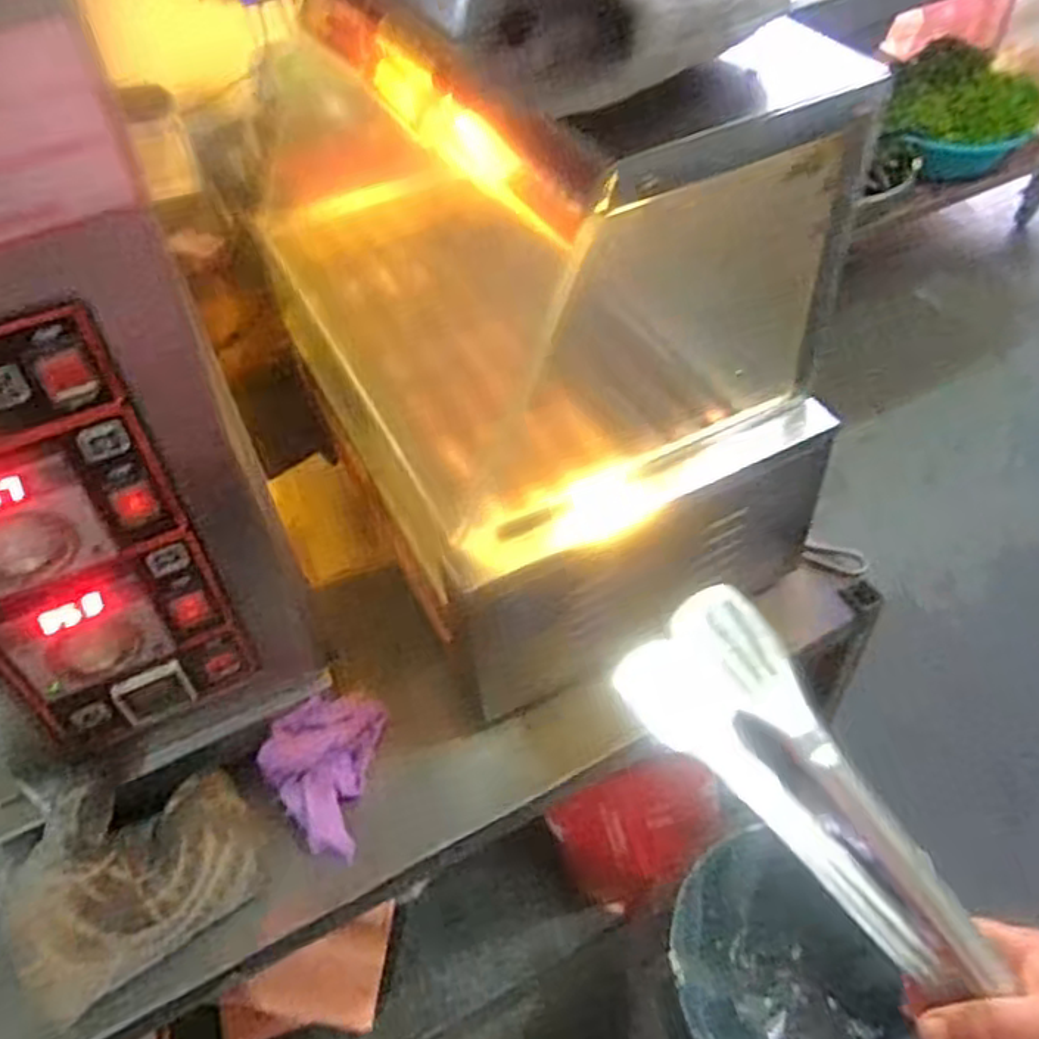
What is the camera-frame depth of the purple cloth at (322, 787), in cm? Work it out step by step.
Opposite edges: (355, 693), (314, 854)
Actual span across the view ≈ 13.9 cm
Apparent span = sqrt((355 - 314)^2 + (854 - 693)^2) = 166 px
Focal length ≈ 890 px
Distance = focal length * actual span / apparent span = 890 * 13.9 / 166 = 74.5 cm
